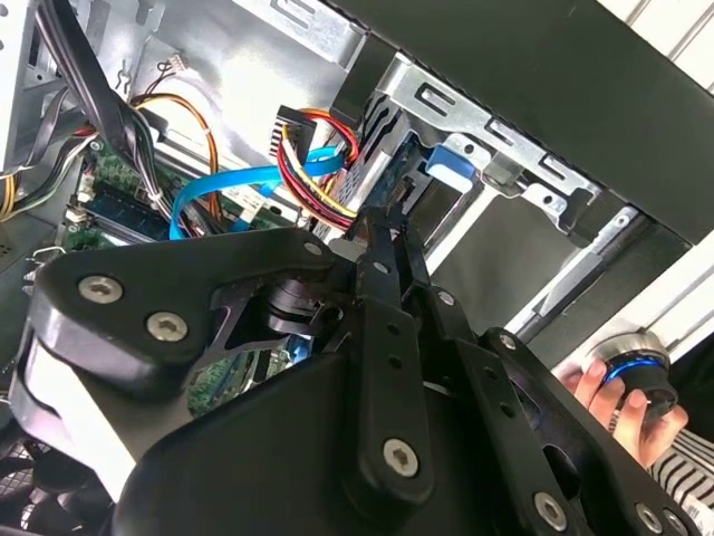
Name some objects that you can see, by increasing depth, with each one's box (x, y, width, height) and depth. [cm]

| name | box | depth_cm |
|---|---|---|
| open metal computer case | [0, 0, 714, 384] | 14.2 |
| black cable bundle | [36, 0, 100, 162] | 15.3 |
| black cable bundle | [25, 88, 44, 81] | 21.5 |
| green circuit board | [95, 144, 191, 86] | 30.4 |
| black cable bundle | [13, 137, 70, 74] | 30.6 |
| green circuit board | [60, 224, 55, 28] | 33.1 |
| green circuit board | [187, 348, 104, 69] | 40.8 |

